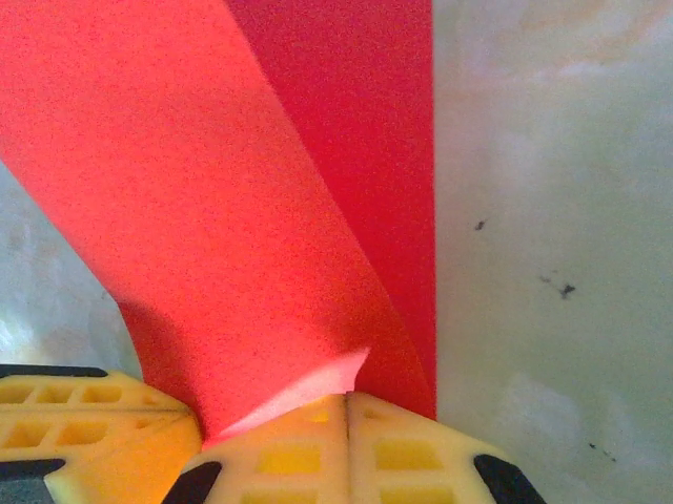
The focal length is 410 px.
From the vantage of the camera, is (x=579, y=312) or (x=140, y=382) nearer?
(x=579, y=312)

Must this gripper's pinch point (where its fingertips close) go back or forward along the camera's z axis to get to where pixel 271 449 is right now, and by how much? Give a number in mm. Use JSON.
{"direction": "back", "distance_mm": 22}

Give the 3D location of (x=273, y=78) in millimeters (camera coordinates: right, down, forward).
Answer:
(-13, -33, 78)

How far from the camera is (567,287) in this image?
65 mm

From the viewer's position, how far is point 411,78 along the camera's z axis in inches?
2.65

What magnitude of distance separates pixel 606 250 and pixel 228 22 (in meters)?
0.079

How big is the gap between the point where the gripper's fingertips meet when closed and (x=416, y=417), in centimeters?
2.1

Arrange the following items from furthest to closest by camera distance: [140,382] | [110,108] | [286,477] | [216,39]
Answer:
[140,382] > [110,108] > [216,39] > [286,477]

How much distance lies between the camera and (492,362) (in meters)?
0.074

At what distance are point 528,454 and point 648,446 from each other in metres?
0.019

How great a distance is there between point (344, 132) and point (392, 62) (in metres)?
0.014

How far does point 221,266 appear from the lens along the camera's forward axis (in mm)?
100

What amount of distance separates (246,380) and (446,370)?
5.5 cm

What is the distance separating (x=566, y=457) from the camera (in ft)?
0.235

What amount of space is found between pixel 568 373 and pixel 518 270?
1.9cm

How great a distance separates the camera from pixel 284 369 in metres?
0.100

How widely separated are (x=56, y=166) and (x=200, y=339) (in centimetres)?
7.1

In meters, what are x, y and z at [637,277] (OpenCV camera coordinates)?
(0.044, 0.004, 0.060)

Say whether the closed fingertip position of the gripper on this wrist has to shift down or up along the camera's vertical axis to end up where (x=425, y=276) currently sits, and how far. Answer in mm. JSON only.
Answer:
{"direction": "up", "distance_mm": 32}

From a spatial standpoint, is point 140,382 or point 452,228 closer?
point 452,228

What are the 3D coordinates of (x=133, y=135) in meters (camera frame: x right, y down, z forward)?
(-0.052, -0.030, 0.103)

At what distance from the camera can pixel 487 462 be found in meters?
0.061

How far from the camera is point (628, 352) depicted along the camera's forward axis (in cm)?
6.3

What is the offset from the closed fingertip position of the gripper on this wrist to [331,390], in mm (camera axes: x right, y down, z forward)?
(-4, -5, 2)

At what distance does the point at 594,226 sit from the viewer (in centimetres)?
6.1

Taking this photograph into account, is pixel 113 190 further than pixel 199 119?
Yes

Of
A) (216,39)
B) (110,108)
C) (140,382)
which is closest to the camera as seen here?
(216,39)
